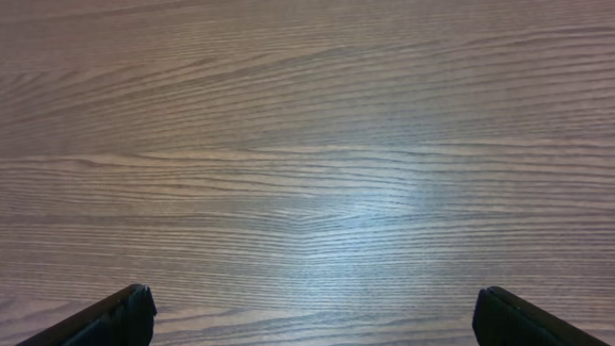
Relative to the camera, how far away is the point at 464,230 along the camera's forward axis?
1.026 feet

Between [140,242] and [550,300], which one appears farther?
[140,242]

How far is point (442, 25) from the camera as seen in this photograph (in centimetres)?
38.1

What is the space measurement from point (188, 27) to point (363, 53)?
0.229 metres

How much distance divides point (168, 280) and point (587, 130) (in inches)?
17.01

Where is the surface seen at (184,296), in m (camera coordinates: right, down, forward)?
(-0.121, 0.122, 0.340)

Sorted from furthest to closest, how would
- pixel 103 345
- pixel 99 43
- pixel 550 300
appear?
pixel 99 43 → pixel 550 300 → pixel 103 345

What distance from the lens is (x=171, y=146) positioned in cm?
39.4

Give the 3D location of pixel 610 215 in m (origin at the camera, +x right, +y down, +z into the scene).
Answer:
(0.266, 0.037, 0.295)

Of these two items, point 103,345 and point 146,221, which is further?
point 146,221

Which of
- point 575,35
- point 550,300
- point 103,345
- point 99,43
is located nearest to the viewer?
point 103,345

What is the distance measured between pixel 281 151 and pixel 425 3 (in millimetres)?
237

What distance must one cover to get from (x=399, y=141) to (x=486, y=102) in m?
0.096

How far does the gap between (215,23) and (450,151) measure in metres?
0.321

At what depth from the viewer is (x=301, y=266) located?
0.329 m

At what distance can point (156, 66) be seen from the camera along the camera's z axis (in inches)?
17.05

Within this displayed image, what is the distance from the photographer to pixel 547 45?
352 mm

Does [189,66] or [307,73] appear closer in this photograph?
[307,73]

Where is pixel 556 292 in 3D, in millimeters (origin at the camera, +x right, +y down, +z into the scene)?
(211, 101, 285)

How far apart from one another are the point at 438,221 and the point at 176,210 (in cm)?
26.7

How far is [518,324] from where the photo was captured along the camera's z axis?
7.4 centimetres

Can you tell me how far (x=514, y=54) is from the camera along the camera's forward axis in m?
0.355

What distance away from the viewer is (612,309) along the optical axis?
275 mm
